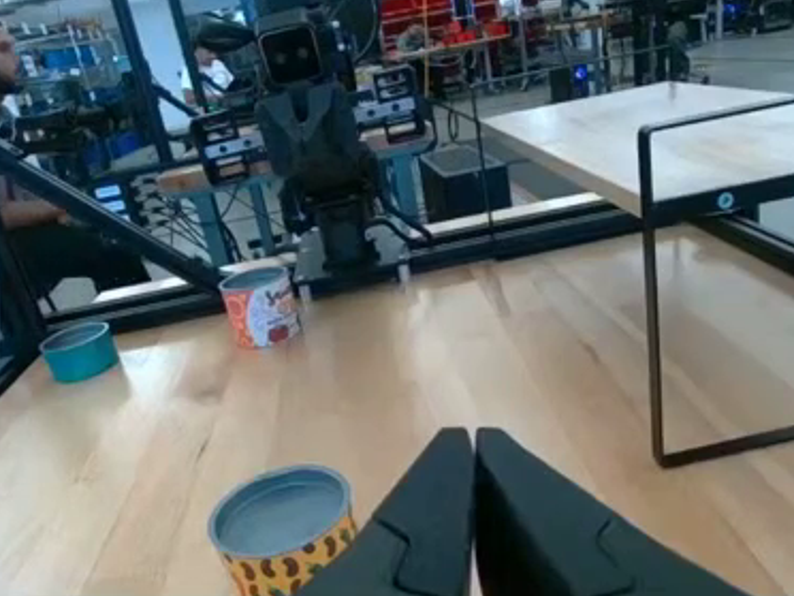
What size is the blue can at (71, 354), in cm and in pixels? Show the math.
Physical size ≈ 6.1 cm
Endpoints: (47, 363), (112, 341)
Apparent size = √((112 - 47)² + (363 - 341)²) = 69 px
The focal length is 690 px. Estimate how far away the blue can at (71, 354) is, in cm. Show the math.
Depth = focal length × physical size / apparent size = 690 × 6.1 / 69 = 61.0 cm
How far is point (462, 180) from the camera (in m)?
2.594
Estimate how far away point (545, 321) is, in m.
0.573
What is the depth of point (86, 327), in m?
0.684
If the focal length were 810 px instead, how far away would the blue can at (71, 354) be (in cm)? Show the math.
Depth = focal length × physical size / apparent size = 810 × 6.1 / 69 = 71.6 cm
